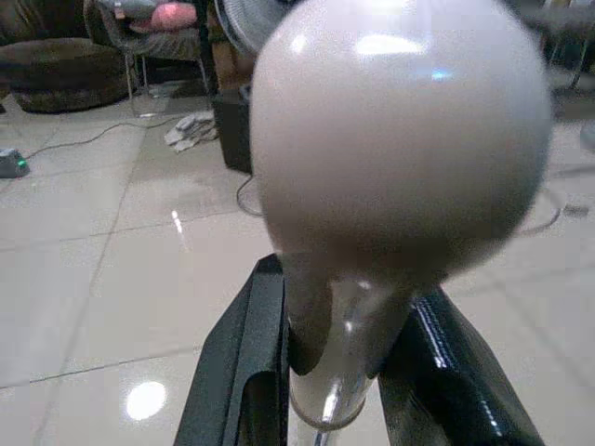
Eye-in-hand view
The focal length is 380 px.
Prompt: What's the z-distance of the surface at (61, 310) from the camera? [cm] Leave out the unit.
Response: 96.0

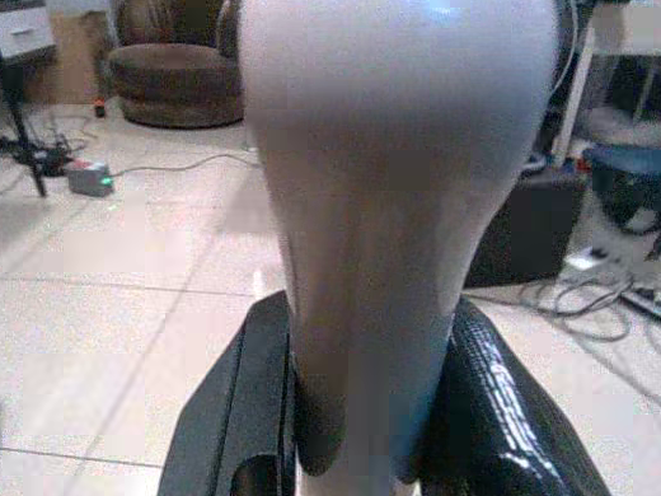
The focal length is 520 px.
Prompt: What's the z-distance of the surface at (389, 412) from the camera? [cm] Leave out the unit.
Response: 6.5

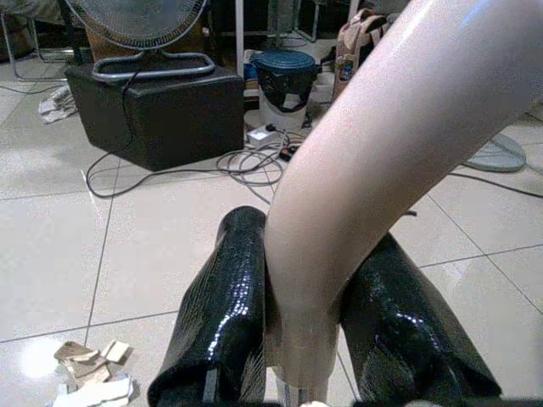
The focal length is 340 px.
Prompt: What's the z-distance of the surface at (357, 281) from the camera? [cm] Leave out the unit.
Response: 6.4

